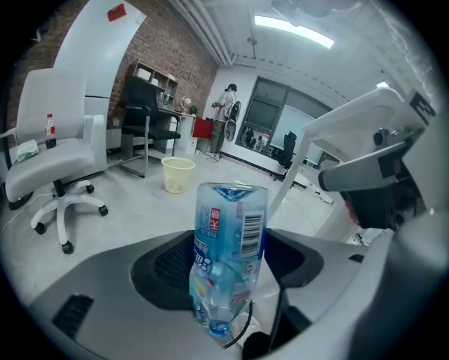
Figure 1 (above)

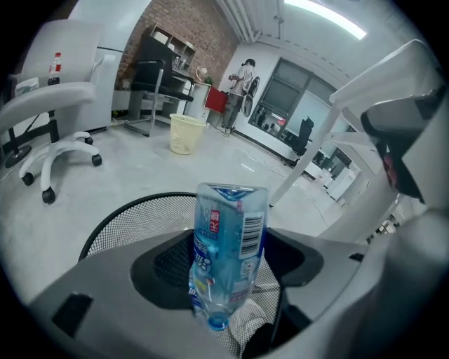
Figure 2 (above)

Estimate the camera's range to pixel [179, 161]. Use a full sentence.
Relative to the camera, pixel [179, 161] sits at a depth of 0.68 meters.

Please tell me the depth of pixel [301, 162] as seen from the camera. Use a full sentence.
Looking through the camera, pixel [301, 162] is about 0.53 meters away.

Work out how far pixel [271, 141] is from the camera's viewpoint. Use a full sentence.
Relative to the camera, pixel [271, 141] sits at a depth of 2.55 meters.

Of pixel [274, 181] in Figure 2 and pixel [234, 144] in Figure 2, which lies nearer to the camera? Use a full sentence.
Out of pixel [274, 181] in Figure 2 and pixel [234, 144] in Figure 2, closest to the camera is pixel [274, 181] in Figure 2.

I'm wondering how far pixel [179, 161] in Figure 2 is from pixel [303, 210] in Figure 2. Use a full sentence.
Pixel [303, 210] in Figure 2 and pixel [179, 161] in Figure 2 sit about 1.13 meters from each other.

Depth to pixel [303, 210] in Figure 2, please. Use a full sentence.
The distance between the lens and pixel [303, 210] in Figure 2 is 0.84 meters.

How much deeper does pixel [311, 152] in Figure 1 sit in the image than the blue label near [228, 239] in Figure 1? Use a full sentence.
How much farther pixel [311, 152] in Figure 1 is than the blue label near [228, 239] in Figure 1 from the camera: 2.49 meters.

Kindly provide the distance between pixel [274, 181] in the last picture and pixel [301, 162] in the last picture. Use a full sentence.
As the crow flies, pixel [274, 181] in the last picture to pixel [301, 162] in the last picture is 0.57 meters.

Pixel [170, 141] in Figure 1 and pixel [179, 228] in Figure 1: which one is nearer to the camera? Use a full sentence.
Of pixel [170, 141] in Figure 1 and pixel [179, 228] in Figure 1, the one in front from the camera's view is pixel [179, 228] in Figure 1.

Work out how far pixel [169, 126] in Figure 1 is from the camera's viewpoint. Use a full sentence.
From where the picture was taken, pixel [169, 126] in Figure 1 is about 1.44 meters away.

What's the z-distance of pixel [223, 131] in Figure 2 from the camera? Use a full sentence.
Pixel [223, 131] in Figure 2 has a depth from the camera of 2.18 meters.

